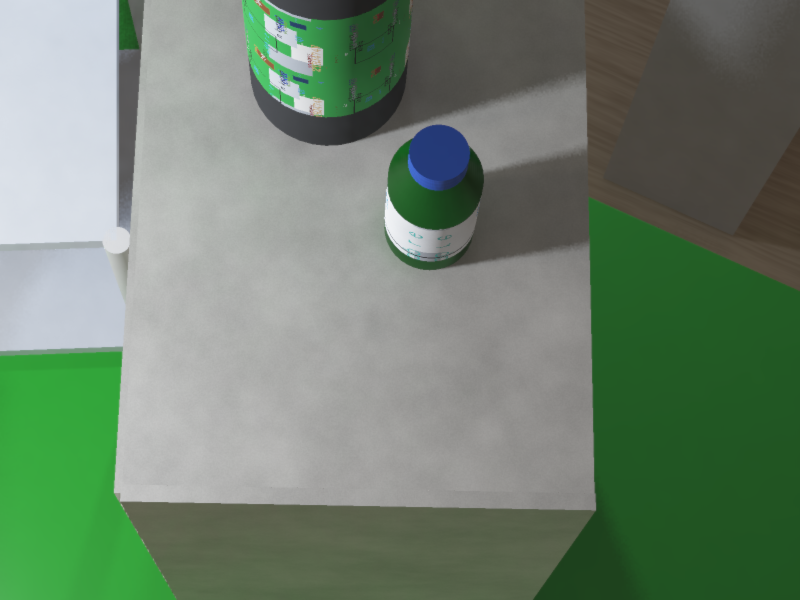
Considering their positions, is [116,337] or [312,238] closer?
[312,238]

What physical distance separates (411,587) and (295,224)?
326 mm

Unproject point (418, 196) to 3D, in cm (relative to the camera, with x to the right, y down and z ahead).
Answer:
(0.9, -5.2, 90.4)

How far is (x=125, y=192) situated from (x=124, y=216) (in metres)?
0.023

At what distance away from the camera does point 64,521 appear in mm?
1518

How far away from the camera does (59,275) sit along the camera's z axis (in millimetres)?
1568

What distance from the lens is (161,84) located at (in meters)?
1.013

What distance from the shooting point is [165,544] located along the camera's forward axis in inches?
41.83

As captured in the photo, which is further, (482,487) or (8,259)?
(8,259)

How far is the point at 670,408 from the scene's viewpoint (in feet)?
5.133

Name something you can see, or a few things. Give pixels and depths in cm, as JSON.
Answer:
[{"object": "bottle", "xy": [433, 198], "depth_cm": 90.2}]

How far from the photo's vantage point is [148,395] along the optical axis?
37.75 inches

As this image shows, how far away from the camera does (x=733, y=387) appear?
1.572 metres

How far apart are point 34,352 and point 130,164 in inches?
7.39

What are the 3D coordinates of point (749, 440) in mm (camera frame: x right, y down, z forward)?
(302, 121, 1558)

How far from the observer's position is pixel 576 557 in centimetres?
152.2

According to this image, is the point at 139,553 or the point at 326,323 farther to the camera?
the point at 139,553

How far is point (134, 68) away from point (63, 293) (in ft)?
0.722
